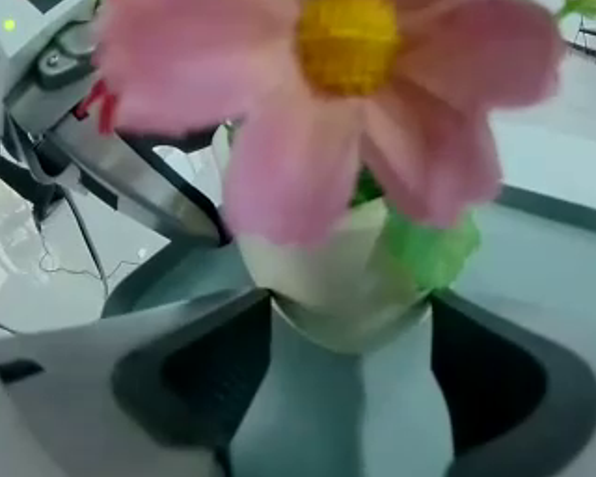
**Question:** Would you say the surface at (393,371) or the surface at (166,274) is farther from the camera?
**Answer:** the surface at (166,274)

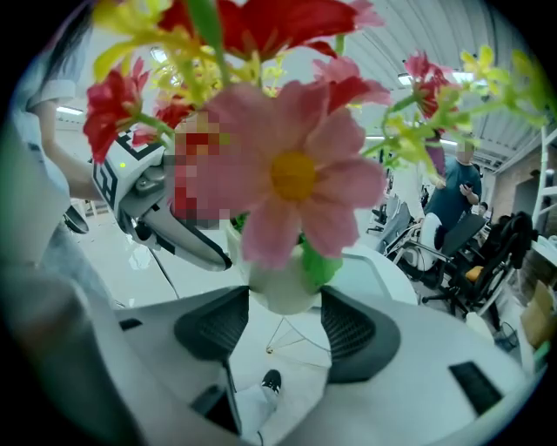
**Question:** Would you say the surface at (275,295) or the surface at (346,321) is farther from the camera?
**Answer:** the surface at (275,295)

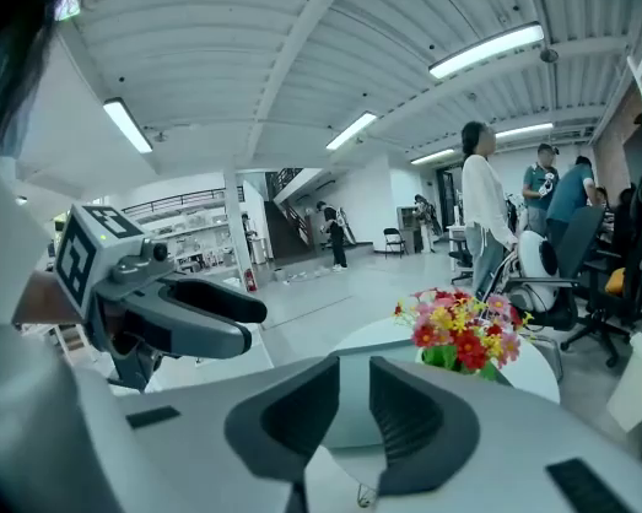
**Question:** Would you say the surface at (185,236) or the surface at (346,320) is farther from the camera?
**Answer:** the surface at (185,236)

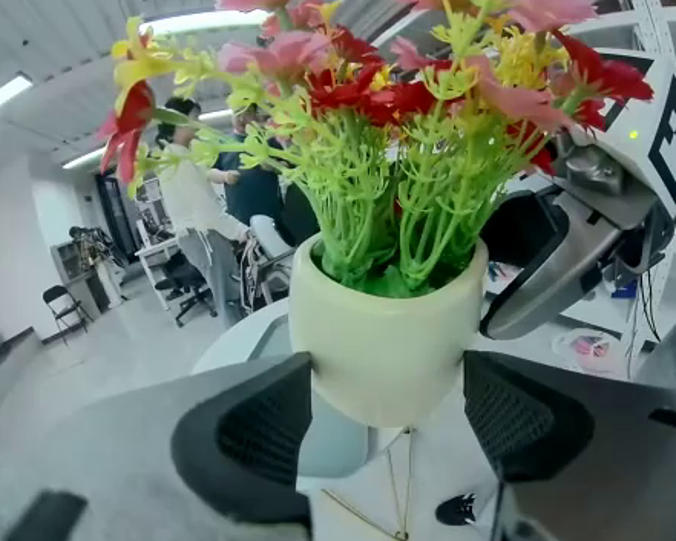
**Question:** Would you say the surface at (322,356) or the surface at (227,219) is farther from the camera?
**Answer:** the surface at (227,219)

